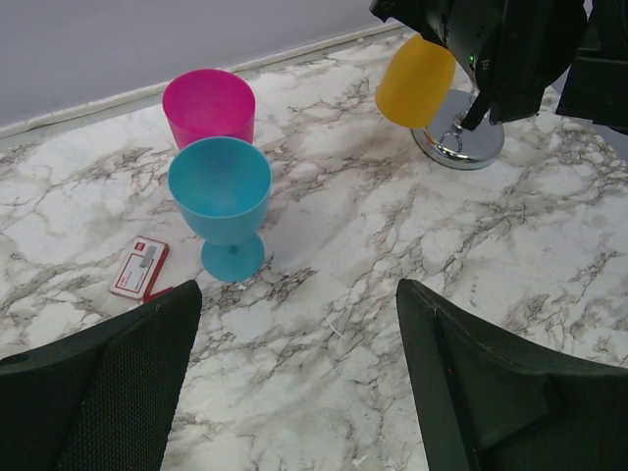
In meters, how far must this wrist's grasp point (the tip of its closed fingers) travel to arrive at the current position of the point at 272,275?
0.32

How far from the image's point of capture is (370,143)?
568 millimetres

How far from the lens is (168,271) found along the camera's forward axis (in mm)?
447

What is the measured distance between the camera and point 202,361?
410 millimetres

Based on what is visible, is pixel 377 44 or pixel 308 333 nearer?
pixel 308 333

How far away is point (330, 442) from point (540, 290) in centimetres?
33.0

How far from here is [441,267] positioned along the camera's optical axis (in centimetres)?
49.6

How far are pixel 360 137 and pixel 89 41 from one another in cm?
37.3

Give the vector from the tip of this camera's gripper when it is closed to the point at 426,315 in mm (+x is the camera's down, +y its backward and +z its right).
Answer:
(4, 36, 39)

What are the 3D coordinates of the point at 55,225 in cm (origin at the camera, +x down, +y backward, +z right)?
(-1.8, -45.2, -31.1)

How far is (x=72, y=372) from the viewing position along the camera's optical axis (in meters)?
0.07

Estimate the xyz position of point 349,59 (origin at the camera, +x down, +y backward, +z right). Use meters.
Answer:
(-0.303, -0.640, 0.054)

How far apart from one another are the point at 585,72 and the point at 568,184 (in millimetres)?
488

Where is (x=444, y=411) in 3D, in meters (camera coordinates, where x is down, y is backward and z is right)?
(0.044, -0.098, 0.033)

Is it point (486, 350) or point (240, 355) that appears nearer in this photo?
point (486, 350)

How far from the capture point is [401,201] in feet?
1.74

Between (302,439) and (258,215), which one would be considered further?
(302,439)

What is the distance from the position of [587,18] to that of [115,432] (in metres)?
0.26

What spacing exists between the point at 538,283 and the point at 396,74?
32.6 centimetres

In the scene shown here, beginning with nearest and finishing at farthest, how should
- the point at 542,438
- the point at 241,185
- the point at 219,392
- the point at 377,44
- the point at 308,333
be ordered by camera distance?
the point at 542,438 → the point at 241,185 → the point at 219,392 → the point at 308,333 → the point at 377,44

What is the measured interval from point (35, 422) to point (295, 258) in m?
0.41

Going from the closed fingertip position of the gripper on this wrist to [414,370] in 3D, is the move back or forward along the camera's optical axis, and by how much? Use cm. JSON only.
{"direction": "back", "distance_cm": 2.2}

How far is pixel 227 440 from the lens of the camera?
381 mm

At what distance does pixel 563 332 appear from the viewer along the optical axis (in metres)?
0.48

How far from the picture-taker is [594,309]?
1.639ft

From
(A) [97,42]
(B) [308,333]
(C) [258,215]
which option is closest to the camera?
(C) [258,215]

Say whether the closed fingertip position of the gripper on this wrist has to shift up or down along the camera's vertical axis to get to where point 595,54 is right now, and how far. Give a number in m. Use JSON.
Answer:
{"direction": "up", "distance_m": 0.103}
